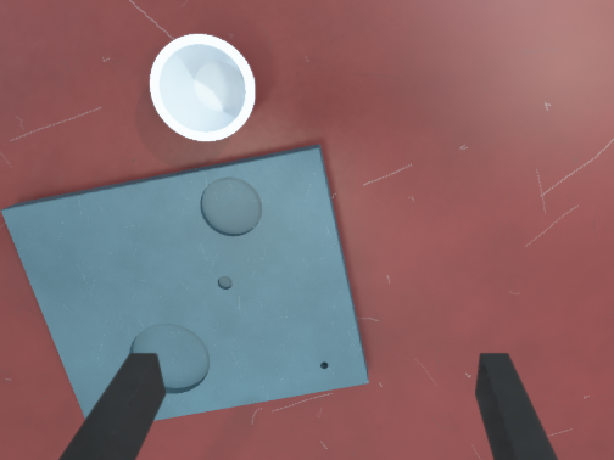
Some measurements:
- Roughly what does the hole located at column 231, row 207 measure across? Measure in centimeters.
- Approx. 3.4 cm.
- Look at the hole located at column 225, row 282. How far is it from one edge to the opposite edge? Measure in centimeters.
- Approx. 0.8 cm.
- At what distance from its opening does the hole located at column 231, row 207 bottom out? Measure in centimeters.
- Approx. 0.4 cm.
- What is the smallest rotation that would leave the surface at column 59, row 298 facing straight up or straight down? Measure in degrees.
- Approx. 0 degrees.
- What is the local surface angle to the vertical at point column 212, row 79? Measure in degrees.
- Approx. 90 degrees.
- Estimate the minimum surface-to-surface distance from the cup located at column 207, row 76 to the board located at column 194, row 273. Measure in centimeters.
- Approx. 2.0 cm.
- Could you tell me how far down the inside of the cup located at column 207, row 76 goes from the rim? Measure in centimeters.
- Approx. 3.2 cm.
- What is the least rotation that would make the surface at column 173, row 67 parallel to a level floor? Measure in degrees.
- Approx. 79 degrees.
